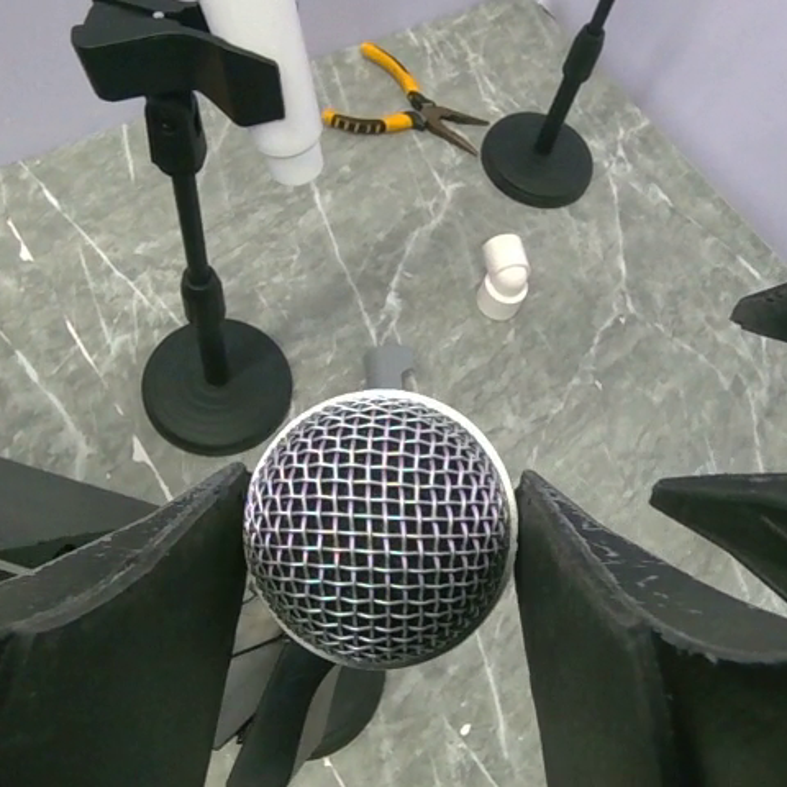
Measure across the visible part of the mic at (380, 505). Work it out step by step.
True size ≈ 5.1 cm
Edge pixels: (380, 391), (380, 668)
Size in the image = 668 - 391 = 277 px
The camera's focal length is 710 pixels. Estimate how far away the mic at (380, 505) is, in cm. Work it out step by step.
Distance = focal length · true size / size in the image = 710 · 5.1 / 277 = 13.1 cm
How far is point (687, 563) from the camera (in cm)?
54.7
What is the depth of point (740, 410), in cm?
61.2
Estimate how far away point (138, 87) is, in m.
0.270
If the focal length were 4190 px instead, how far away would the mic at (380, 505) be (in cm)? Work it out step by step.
Distance = focal length · true size / size in the image = 4190 · 5.1 / 277 = 77.1 cm
